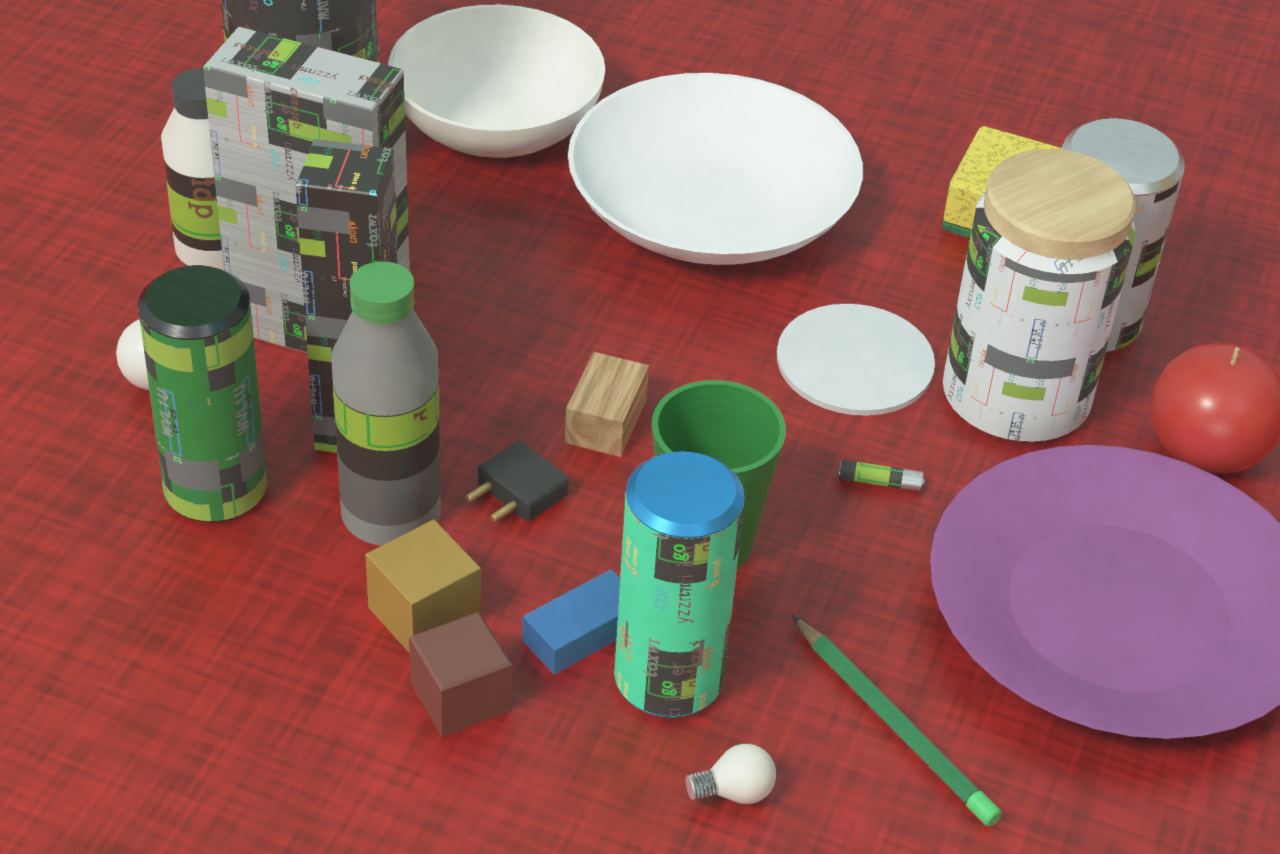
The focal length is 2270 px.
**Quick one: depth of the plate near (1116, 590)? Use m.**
1.15

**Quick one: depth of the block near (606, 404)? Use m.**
1.20

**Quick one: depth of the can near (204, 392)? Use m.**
1.09

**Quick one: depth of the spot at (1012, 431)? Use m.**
1.22

